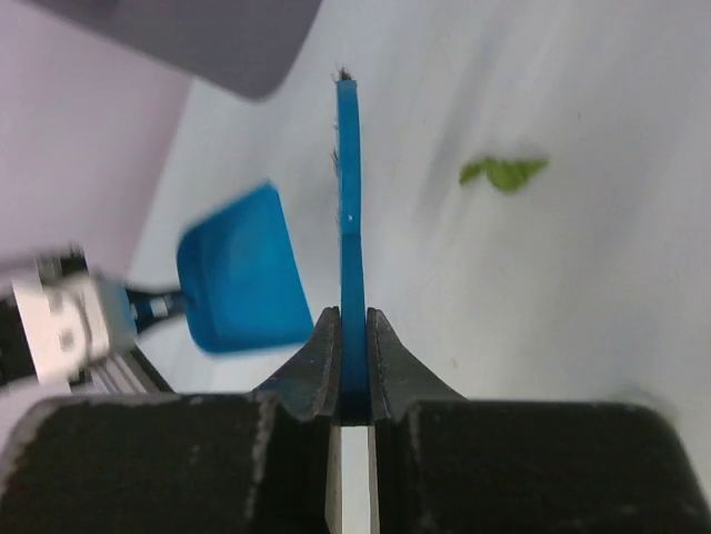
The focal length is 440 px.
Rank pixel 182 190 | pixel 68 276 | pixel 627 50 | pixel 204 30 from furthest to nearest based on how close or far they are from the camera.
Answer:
pixel 182 190, pixel 204 30, pixel 627 50, pixel 68 276

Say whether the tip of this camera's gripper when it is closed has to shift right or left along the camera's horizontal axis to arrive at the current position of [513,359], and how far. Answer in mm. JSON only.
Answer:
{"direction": "right", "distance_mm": 119}

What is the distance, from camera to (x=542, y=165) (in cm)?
33.8

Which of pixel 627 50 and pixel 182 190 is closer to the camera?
pixel 627 50

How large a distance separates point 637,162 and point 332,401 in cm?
31.3

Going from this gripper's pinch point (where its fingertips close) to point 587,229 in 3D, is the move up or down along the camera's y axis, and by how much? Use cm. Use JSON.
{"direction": "up", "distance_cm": 4.6}

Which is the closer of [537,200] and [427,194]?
[537,200]

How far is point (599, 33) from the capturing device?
326mm

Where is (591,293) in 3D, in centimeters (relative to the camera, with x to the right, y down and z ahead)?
(16.4, 1.6, 30.6)

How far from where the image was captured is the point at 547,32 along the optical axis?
351 millimetres

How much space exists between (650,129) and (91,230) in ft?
2.529

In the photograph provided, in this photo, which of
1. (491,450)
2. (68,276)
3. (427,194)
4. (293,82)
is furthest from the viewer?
(293,82)

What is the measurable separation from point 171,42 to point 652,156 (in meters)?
0.451

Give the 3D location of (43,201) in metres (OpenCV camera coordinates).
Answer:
(-0.480, -0.103, 0.651)

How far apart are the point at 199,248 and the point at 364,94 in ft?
0.778

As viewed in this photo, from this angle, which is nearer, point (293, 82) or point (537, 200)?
point (537, 200)

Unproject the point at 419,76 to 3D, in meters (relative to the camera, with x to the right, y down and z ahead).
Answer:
(0.057, -0.189, 0.422)

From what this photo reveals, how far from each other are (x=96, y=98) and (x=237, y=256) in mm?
474

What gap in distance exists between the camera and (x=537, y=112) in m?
0.347

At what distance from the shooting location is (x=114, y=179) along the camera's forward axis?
0.709 metres

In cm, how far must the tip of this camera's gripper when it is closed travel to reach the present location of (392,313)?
25.7

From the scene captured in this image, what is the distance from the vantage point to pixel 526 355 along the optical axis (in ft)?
1.073

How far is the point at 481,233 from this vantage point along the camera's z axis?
362 mm

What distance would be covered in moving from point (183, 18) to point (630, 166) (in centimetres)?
42.6

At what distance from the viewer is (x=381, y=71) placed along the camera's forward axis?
45.2 centimetres

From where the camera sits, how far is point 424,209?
398 mm

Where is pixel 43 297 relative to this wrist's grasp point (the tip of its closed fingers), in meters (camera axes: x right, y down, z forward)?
(-0.163, -0.003, 0.074)
